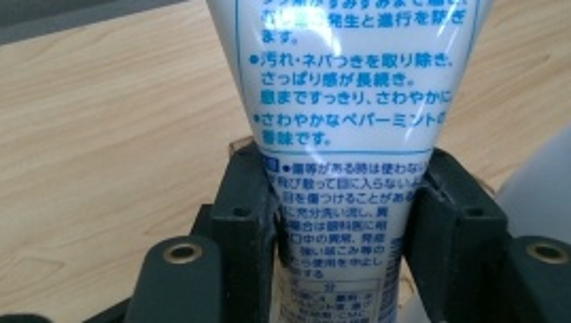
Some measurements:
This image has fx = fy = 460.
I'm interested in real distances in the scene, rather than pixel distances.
What is the Euclidean distance between the point at (77,209) and the point at (550,71)? Answer: I'd say 320 millimeters.
Say the depth of the point at (550,71). Answer: I'd estimate 324 millimeters.
What is the true 3D distance from the point at (122,234) to the point at (7,285)? Answer: I get 51 millimeters.
Quick check: how far is the point at (480,234) from the point at (234,88)? Answer: Estimated: 239 millimeters.
Taking the point at (480,234) as the reference, how far behind it is the point at (77,209) in depth? Answer: Roughly 157 millimeters farther from the camera.
